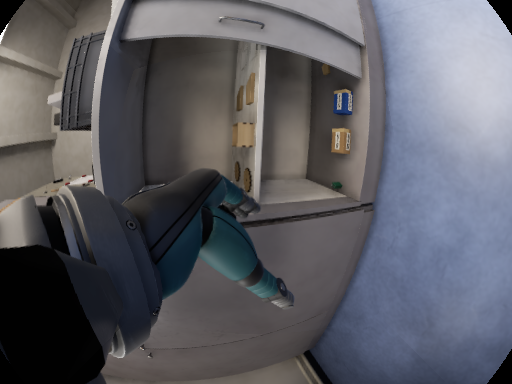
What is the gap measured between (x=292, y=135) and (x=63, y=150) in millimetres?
7267

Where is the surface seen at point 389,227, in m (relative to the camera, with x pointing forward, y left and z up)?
(0.597, -0.552, -0.147)

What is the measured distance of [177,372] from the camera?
625 millimetres

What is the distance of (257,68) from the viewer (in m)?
0.445

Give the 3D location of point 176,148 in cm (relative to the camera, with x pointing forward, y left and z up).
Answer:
(71.1, 34.2, 18.7)

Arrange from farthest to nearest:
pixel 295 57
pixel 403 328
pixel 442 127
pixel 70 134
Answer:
1. pixel 70 134
2. pixel 295 57
3. pixel 403 328
4. pixel 442 127

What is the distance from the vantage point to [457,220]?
313 mm

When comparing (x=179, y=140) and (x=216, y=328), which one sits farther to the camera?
(x=179, y=140)

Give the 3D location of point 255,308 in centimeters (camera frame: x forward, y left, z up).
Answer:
(59.3, 0.2, -44.5)

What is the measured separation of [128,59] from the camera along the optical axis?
1.161ft

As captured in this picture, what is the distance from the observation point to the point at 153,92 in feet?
1.976

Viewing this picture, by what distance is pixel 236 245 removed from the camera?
91 mm

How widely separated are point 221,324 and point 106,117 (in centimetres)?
78.3

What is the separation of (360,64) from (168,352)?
58.92 inches

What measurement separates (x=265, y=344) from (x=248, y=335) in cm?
20.1

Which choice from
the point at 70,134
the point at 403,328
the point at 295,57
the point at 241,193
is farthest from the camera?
the point at 70,134

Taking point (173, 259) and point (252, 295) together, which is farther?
point (252, 295)

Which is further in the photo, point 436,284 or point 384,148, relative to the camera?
point 384,148

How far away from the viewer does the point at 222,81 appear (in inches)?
27.03

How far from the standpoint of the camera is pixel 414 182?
48.4 cm

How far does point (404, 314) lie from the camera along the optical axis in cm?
44.9

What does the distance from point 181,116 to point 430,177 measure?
994mm

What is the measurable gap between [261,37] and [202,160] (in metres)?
0.548
